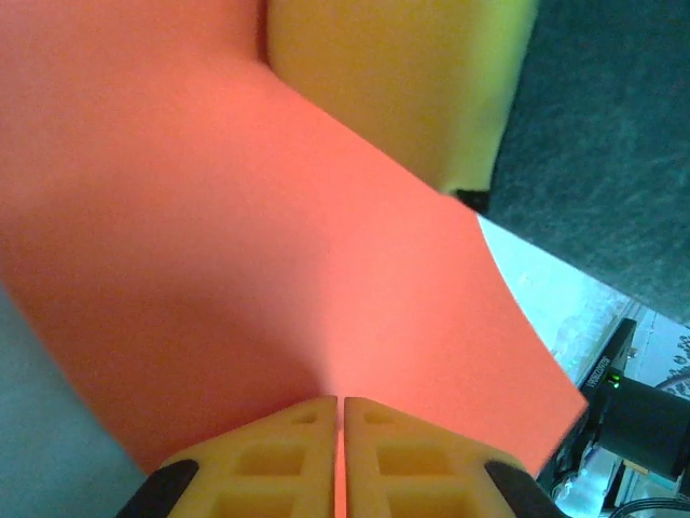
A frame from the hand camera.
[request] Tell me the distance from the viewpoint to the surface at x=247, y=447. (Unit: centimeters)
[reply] around 7.0 centimeters
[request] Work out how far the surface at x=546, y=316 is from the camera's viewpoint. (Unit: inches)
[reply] around 8.2 inches
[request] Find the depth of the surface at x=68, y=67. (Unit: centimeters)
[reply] around 4.8 centimeters
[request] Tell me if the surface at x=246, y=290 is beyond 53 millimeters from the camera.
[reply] yes
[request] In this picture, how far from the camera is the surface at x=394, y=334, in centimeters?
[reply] around 11.1 centimeters
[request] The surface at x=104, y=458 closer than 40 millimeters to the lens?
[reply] no
